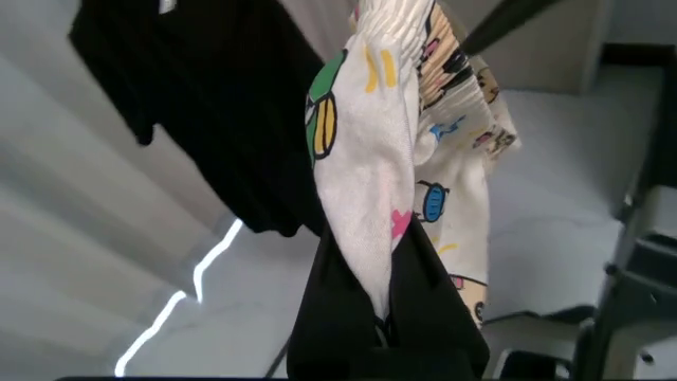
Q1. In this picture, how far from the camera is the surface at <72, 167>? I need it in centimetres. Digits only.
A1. 100.2

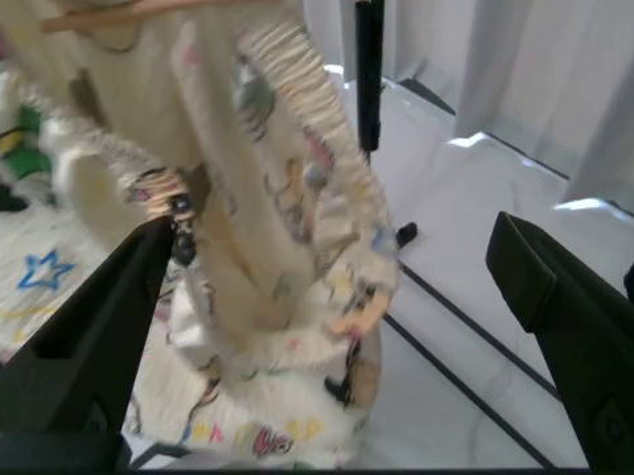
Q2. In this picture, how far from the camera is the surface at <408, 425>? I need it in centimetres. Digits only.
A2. 100.8

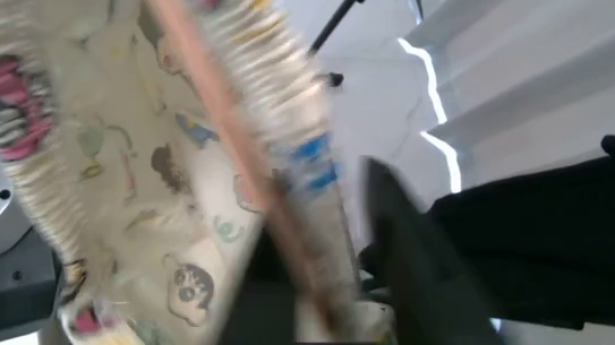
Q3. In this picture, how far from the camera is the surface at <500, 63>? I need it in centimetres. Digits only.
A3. 125.7

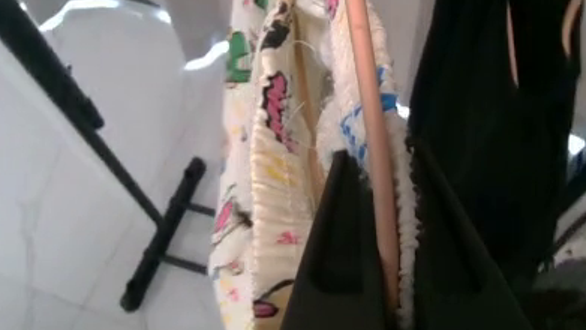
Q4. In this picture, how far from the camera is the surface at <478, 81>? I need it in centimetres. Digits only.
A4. 38.2

